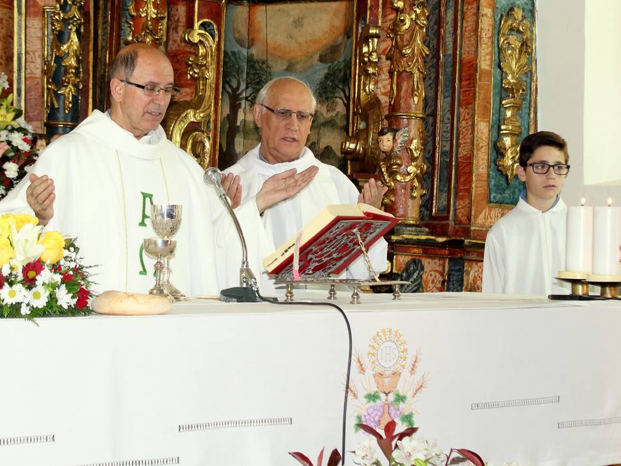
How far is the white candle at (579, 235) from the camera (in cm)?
521.1
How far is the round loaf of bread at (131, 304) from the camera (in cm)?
384.4
